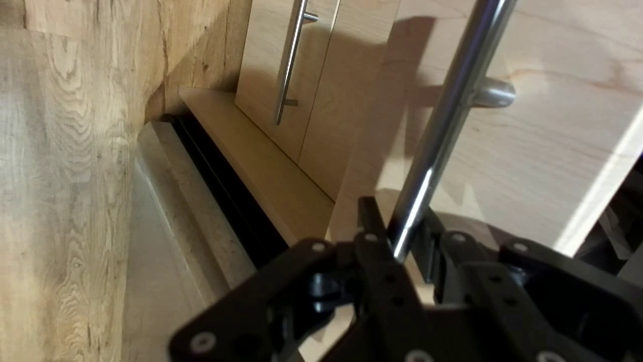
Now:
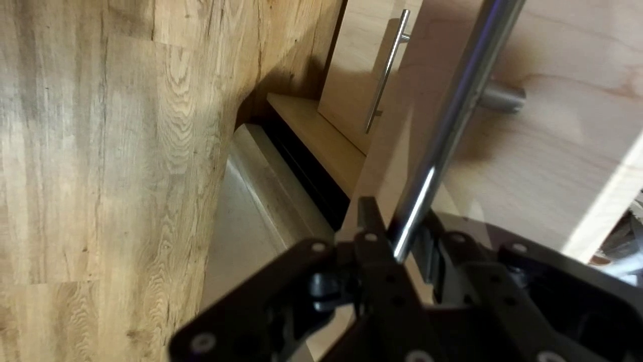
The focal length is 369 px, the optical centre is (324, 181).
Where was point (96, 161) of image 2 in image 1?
out of view
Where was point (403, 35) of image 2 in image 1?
[305, 14]
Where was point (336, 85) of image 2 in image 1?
[251, 74]
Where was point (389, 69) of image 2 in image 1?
[294, 52]
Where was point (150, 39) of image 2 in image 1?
[23, 27]
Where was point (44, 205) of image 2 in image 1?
out of view
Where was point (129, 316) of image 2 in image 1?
[41, 346]
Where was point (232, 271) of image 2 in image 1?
[147, 287]
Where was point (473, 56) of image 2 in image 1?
moved
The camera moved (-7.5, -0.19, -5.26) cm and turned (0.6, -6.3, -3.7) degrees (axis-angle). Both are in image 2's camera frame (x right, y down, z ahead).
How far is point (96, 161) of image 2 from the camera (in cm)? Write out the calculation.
Same point in image 1: out of view, so can't triangulate
Estimated depth ~ 79.7 cm
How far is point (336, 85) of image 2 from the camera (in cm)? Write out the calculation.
Same point in image 1: (251, 74)
Lens distortion: small
With the camera's turn undone = (251, 74) rotated by (-0.6, 6.3, 3.7) degrees = (299, 77)
Disparity in x = 299 - 336 = -37 px
Pixels from centre = 299 - 324 = -25 px
Depth = (focal length * move right - pixels from centre * move ahead) / disparity = (369 * (-7.5) - (-25) * (-5.26)) / (-37) = (-2767.5 - 131.5) / (-37) = -2899 / (-37) = 78.4 cm
